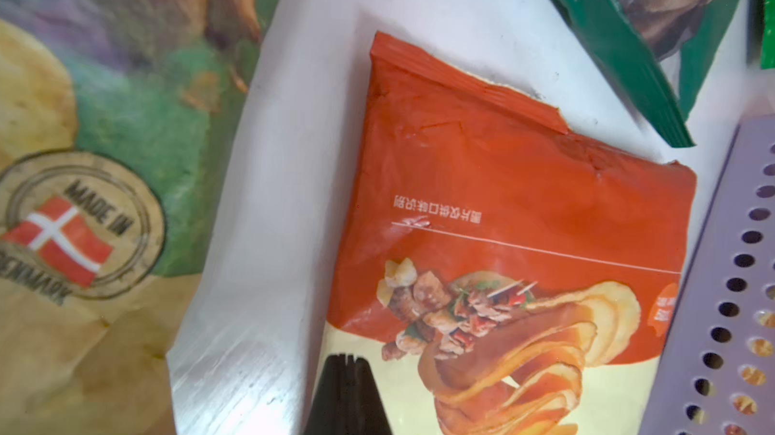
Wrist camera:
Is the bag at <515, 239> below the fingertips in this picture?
No

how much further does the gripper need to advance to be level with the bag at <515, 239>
0.034 m

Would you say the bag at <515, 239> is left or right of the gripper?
Right

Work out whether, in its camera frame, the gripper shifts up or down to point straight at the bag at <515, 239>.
Up

